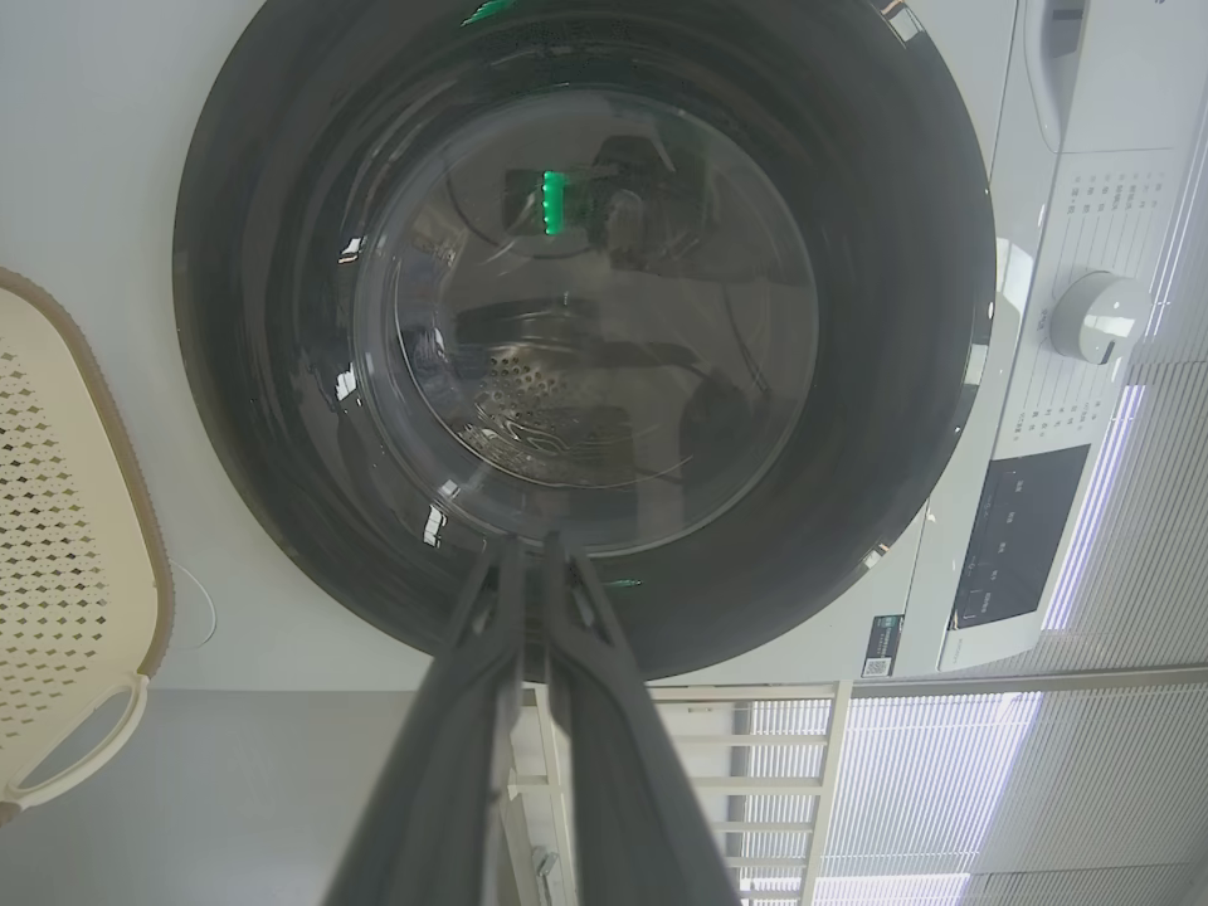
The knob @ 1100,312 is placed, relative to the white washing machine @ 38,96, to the right in this shot.
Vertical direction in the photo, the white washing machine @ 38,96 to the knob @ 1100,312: down.
